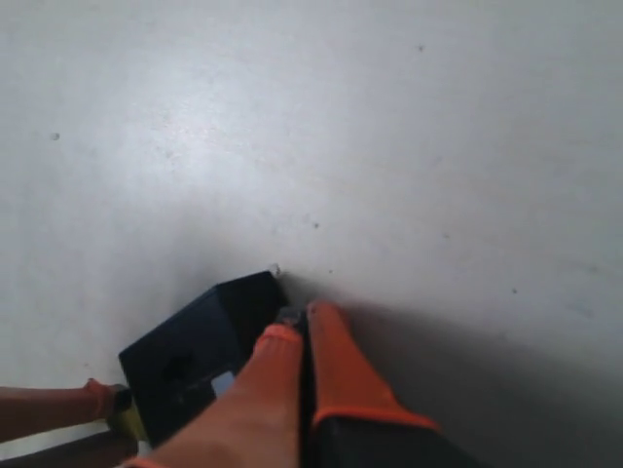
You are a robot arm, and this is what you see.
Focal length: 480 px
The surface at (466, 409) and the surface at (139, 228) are 12.5 cm apart.
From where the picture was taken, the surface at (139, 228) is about 17.8 cm away.
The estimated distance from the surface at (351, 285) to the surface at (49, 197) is 15.1 cm.
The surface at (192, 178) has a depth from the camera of 16.2 cm.
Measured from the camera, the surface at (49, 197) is 21.1 cm away.
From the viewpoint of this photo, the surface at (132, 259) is 18.1 cm away.
